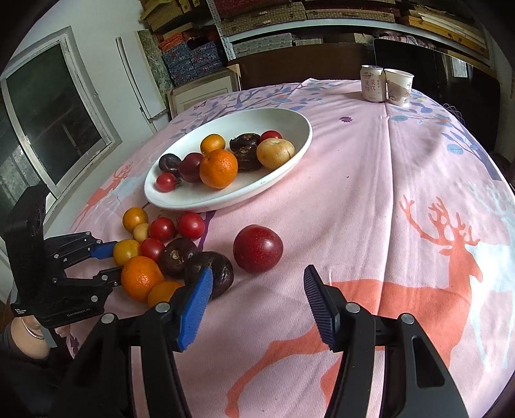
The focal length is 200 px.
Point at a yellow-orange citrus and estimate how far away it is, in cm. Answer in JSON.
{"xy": [126, 251], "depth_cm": 17.8}
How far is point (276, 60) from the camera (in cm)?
92.9
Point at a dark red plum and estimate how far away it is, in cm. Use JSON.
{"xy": [257, 248], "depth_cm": 13.9}
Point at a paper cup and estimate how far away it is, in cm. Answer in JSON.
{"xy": [398, 87], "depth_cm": 28.2}
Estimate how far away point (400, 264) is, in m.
0.13
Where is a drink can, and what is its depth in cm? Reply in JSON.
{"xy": [372, 83], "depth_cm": 31.6}
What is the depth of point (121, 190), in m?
0.35
